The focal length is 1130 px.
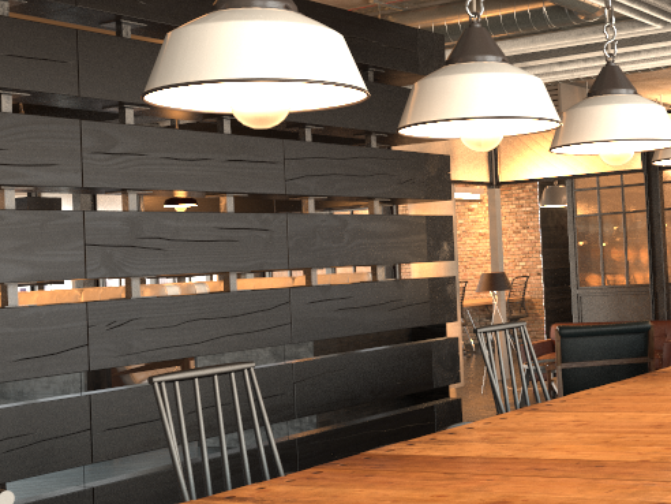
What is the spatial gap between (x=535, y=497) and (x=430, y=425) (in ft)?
15.7

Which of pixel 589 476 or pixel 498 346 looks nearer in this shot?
pixel 589 476

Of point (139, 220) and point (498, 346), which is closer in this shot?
point (498, 346)

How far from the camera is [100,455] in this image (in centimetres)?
522

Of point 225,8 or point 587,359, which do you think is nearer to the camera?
point 225,8

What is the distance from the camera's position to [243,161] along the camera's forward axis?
5917 mm

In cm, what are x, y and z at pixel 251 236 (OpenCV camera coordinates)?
(-39, -8, 594)

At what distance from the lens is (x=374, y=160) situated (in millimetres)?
6702

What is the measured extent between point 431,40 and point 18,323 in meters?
3.29

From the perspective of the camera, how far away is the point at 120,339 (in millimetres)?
5320

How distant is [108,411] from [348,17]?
2.60 meters

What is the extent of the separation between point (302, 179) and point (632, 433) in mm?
3529

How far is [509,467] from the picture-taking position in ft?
8.60

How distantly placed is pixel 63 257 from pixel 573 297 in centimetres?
873

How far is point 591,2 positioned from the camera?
21.5 ft

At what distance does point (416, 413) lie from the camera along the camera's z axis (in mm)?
6896

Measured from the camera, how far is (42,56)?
509 cm

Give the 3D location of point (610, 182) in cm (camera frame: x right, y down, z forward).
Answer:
(310, -79, 1265)

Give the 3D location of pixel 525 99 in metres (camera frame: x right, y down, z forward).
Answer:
(0.39, -0.32, 2.34)

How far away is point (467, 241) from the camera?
18.4 metres

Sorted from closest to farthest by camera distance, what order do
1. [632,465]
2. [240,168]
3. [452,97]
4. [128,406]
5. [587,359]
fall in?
[452,97]
[632,465]
[128,406]
[240,168]
[587,359]

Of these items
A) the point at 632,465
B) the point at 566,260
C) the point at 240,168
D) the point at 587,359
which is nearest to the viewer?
the point at 632,465

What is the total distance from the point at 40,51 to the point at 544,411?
2.73m
